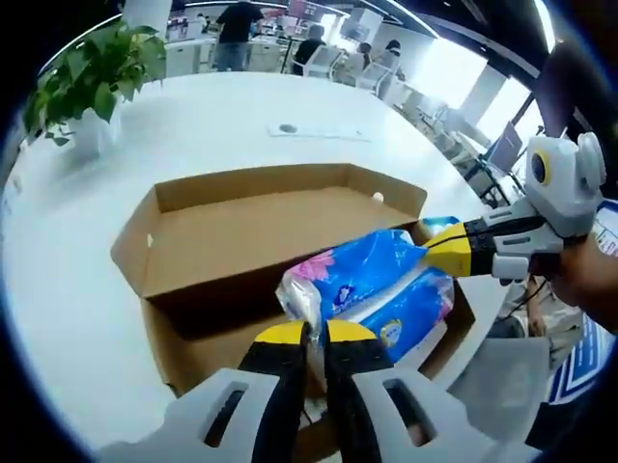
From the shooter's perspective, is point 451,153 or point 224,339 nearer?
point 224,339

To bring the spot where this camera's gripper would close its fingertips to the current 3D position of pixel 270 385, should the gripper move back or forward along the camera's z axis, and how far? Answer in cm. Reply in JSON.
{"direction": "back", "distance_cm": 7.2}

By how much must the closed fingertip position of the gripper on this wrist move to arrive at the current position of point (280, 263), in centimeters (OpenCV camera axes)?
(-2.5, -2.5, 2.7)

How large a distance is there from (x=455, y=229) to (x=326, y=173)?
0.709 ft

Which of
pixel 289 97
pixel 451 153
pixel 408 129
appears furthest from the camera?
pixel 451 153

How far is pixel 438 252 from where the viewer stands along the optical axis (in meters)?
0.142

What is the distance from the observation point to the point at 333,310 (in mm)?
114

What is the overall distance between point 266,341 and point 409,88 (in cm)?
508.8

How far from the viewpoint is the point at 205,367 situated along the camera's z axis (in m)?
0.145

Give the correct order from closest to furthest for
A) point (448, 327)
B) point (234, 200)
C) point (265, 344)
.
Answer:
point (265, 344), point (448, 327), point (234, 200)

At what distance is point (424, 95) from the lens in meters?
3.446

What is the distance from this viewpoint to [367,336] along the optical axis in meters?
0.084

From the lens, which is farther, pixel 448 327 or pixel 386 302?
pixel 448 327

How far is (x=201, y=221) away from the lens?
196 mm

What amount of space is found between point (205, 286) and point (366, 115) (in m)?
0.768

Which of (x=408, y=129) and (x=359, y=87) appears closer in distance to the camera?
(x=408, y=129)

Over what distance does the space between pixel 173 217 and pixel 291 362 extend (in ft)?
0.717

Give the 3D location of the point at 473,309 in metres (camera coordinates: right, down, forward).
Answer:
(0.313, 0.159, 0.294)

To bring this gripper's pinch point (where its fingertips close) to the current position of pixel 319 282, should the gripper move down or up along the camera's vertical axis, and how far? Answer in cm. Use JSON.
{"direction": "up", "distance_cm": 1.9}

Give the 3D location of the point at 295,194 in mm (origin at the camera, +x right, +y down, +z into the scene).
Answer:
(-30, -51, 288)

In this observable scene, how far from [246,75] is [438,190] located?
0.847m

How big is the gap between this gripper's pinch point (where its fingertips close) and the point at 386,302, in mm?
49

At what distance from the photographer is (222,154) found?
0.323 m

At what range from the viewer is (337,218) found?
8.82 inches

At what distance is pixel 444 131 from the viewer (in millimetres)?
2052

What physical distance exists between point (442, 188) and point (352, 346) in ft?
1.950

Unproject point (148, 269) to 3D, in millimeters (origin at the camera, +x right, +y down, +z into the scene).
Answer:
(-136, 32, 121)
